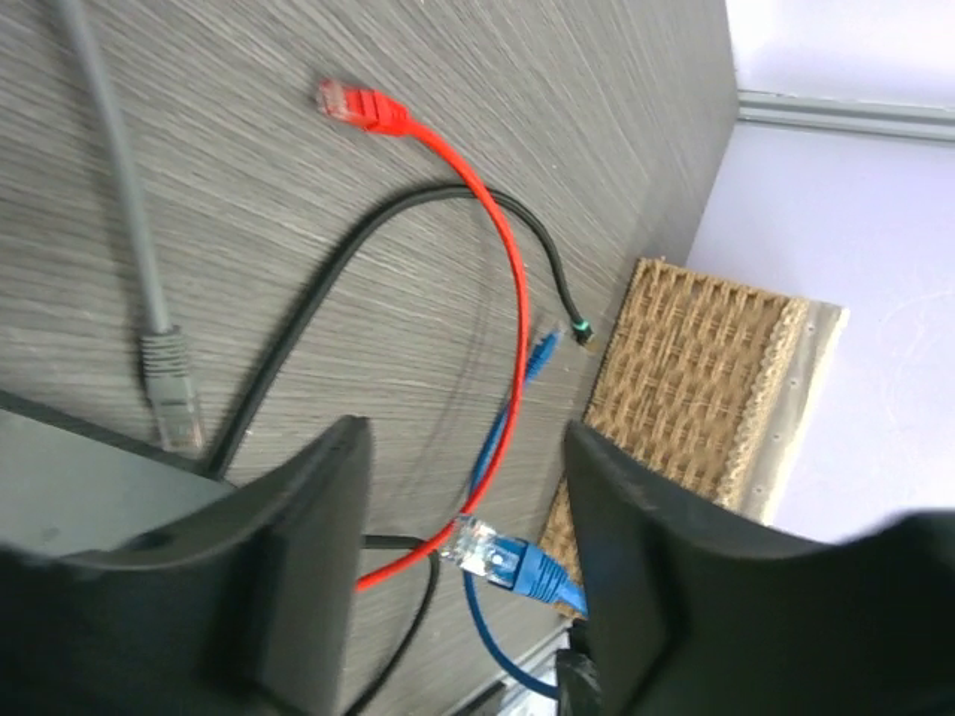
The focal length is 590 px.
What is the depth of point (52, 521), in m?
0.15
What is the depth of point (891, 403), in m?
0.67
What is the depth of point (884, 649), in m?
0.04
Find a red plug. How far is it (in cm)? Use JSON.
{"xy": [369, 111], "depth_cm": 21.3}
